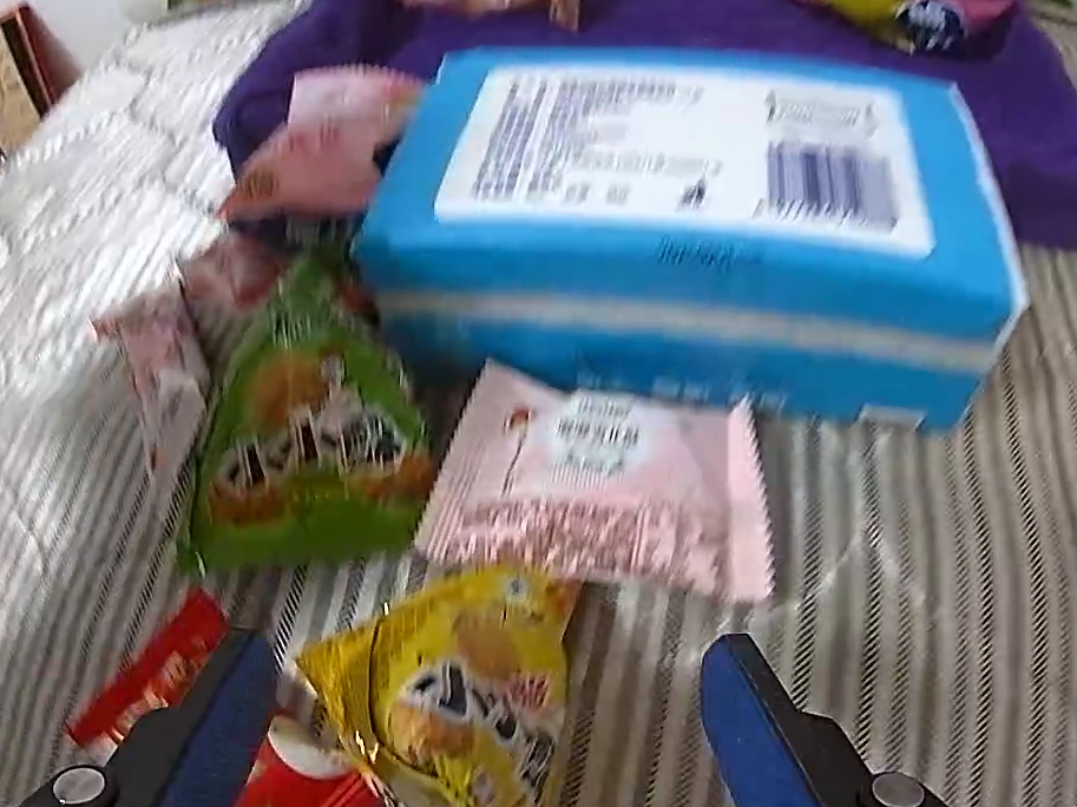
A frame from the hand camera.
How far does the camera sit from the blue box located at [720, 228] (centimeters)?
14.3 centimeters.
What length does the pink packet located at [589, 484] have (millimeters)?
77 millimeters.
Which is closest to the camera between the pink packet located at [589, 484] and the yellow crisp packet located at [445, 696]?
The yellow crisp packet.
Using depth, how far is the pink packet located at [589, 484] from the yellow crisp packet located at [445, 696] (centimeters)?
6.8 centimeters.
